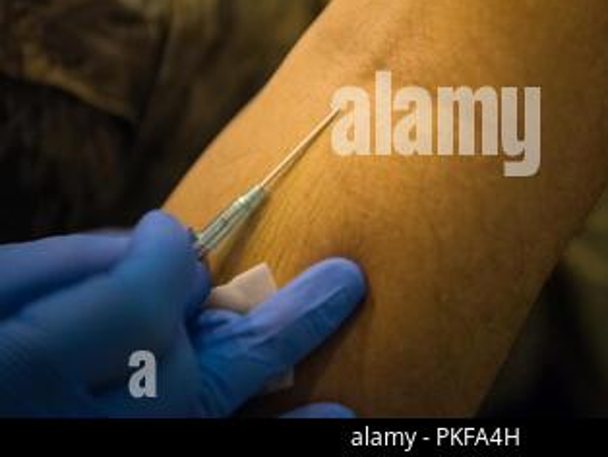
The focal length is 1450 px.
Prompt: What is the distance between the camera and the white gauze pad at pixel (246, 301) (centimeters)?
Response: ~37.4 cm.

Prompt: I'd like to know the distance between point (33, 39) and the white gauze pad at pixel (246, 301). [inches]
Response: ~3.9 in.

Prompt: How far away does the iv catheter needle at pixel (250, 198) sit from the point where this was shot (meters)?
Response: ~0.367 m.

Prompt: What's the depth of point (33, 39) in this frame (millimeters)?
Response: ~403 mm.

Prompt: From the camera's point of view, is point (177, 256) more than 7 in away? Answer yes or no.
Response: Yes.

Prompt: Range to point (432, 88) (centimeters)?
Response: ~37.0 cm.

